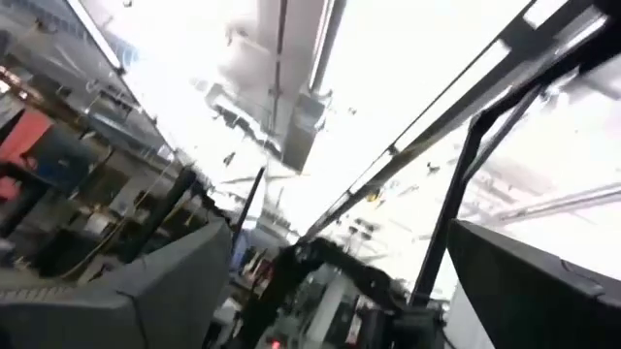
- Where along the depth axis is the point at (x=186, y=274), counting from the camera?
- 7.5 centimeters.
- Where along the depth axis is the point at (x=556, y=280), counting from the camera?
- 6.4 centimeters.
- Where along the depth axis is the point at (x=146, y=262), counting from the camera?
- 7.3 centimeters.
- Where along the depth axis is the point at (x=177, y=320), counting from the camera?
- 7.2 centimeters.
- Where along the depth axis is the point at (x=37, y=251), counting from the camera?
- 345.3 centimeters.
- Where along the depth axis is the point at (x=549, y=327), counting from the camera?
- 6.6 centimeters.
